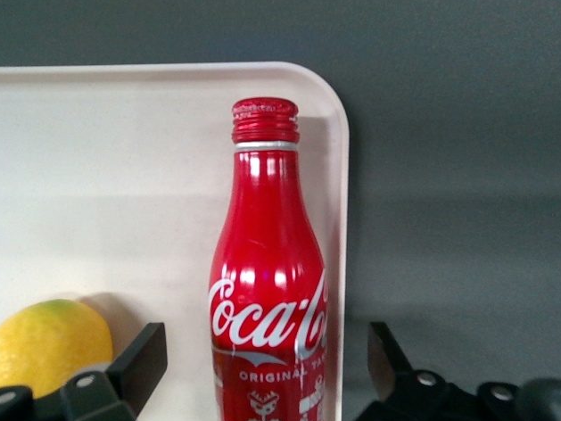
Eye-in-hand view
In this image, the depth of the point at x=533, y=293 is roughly 0.171 meters.
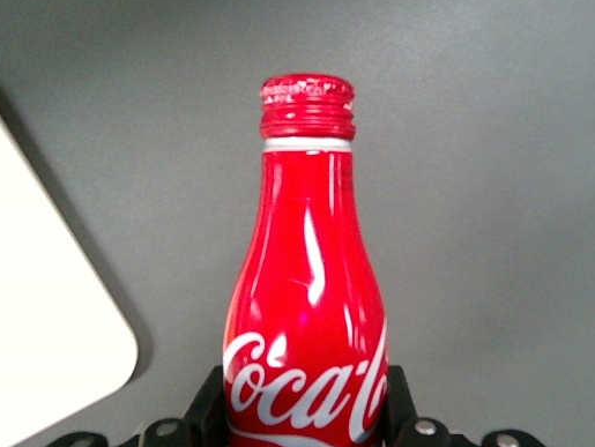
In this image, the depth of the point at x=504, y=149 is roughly 0.333 meters.
